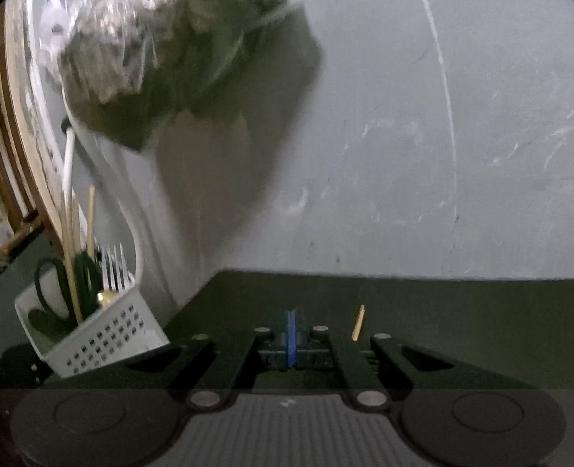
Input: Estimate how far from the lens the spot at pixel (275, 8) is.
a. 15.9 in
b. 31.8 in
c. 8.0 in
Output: c
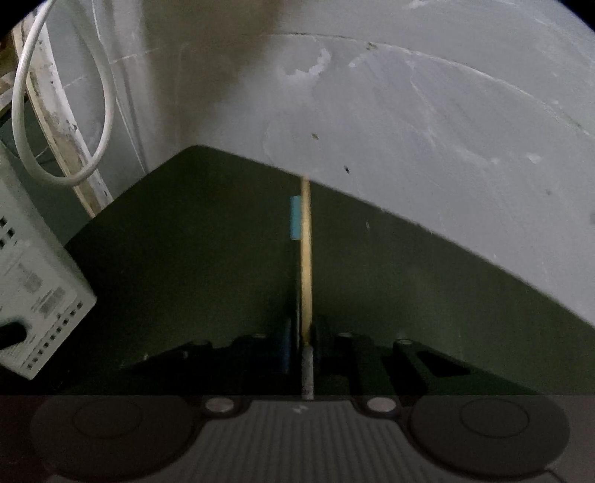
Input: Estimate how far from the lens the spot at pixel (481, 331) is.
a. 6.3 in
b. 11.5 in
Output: a
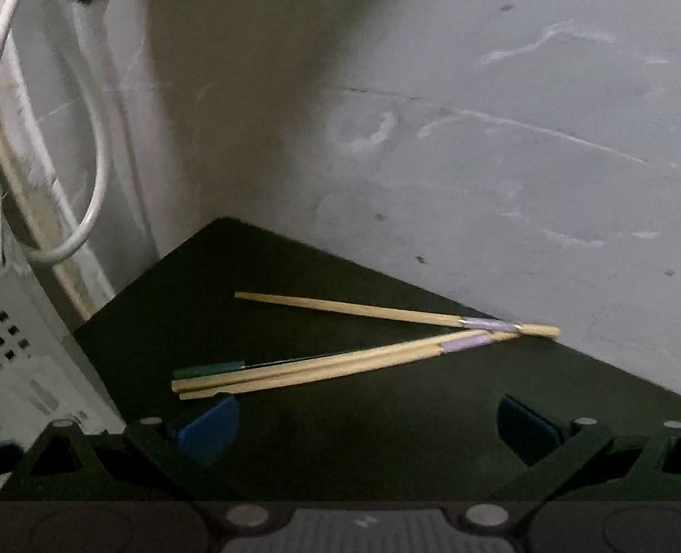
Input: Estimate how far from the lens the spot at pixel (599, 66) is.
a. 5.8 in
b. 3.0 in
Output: a
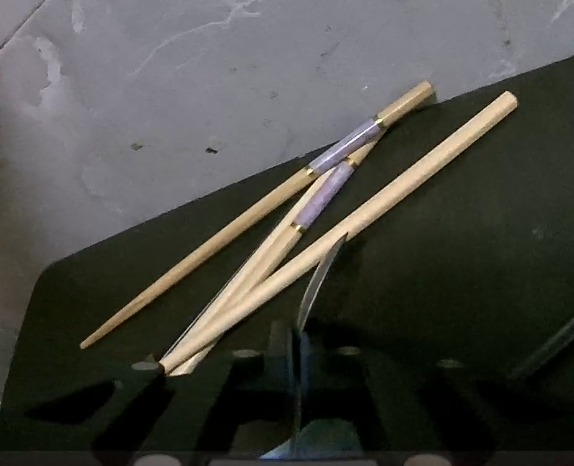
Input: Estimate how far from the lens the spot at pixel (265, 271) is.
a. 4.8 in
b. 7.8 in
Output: b
